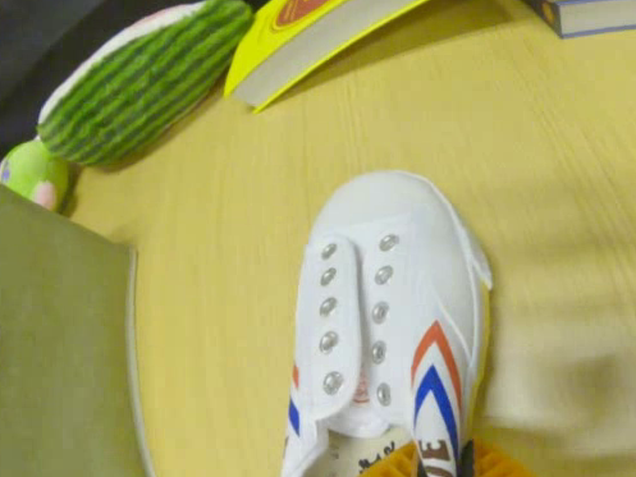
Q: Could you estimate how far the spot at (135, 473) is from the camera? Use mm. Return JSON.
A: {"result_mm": 255}
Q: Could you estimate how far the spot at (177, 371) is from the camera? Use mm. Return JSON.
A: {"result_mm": 284}
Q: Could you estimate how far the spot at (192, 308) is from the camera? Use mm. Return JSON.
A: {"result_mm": 302}
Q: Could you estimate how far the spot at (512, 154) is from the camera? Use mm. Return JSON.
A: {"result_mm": 234}
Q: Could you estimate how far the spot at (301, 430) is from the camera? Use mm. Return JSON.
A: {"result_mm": 147}
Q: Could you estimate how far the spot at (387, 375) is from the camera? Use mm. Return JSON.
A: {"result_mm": 144}
